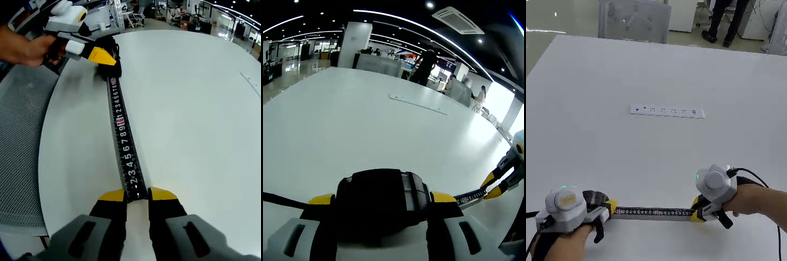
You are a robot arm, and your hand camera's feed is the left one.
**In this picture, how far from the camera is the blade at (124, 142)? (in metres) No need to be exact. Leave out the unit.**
0.13

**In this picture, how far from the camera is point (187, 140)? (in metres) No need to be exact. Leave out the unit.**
0.14

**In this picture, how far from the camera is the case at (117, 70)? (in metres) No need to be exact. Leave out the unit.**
0.21

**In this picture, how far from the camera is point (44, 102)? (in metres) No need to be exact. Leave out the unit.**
0.25

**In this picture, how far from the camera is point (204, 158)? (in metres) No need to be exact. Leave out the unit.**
0.13

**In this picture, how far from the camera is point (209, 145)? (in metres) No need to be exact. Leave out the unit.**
0.13

